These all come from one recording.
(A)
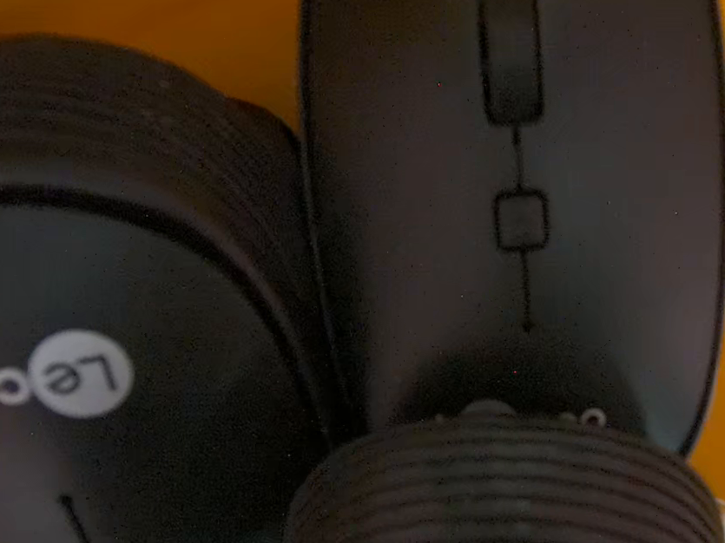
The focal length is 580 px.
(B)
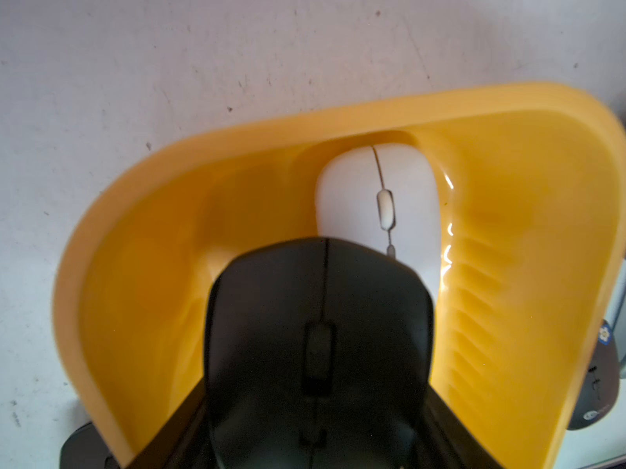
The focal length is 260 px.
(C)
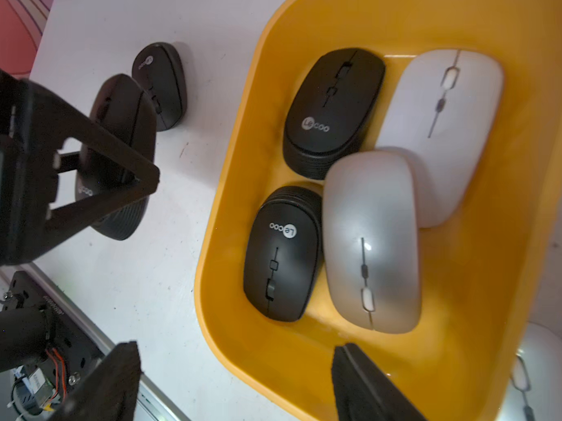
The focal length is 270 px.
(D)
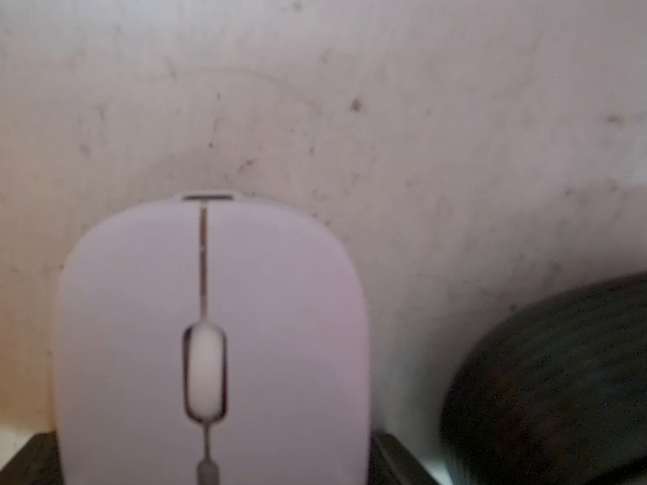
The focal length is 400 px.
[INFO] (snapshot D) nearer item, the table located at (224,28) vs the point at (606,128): the table located at (224,28)
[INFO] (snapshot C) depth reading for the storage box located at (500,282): 15.0 cm
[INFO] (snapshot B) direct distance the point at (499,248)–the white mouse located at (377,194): 6.9 cm
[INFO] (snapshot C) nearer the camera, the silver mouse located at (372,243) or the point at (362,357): the point at (362,357)
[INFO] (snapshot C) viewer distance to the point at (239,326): 20.4 cm
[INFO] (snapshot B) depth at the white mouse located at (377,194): 10.8 cm
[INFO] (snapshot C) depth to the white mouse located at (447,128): 18.8 cm
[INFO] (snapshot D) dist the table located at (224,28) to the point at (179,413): 6.3 cm
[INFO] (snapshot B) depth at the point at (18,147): 9.7 cm
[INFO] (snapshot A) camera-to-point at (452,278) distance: 7.7 cm
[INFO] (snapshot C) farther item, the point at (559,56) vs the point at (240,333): the point at (240,333)
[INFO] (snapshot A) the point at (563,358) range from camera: 7.6 cm
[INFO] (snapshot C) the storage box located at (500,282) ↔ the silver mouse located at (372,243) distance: 6.0 cm
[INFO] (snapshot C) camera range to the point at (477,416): 13.7 cm
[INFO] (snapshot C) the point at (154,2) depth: 32.5 cm
